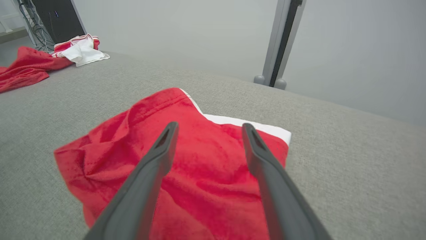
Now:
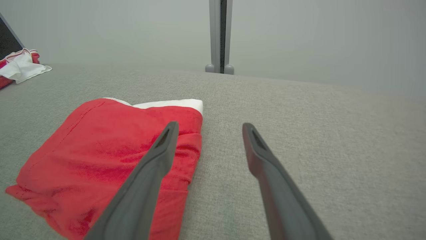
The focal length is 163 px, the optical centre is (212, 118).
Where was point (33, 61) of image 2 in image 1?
[94, 47]
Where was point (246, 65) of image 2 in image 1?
[301, 82]
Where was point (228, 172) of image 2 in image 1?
hidden
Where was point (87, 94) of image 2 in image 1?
[142, 90]
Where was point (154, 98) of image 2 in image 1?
[213, 108]
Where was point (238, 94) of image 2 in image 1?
[309, 120]
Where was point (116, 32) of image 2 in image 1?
[172, 30]
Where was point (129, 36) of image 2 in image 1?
[184, 35]
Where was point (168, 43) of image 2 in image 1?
[222, 47]
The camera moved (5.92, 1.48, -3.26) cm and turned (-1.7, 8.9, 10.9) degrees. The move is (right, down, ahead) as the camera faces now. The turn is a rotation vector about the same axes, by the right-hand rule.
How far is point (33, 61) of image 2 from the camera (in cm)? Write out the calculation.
Same point in image 1: (94, 47)
Lens distortion: too large to triangulate
Estimated depth ~ 44.4 cm
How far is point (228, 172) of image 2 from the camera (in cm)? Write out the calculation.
Same point in image 1: hidden, so can't triangulate
Estimated depth ~ 18.1 cm
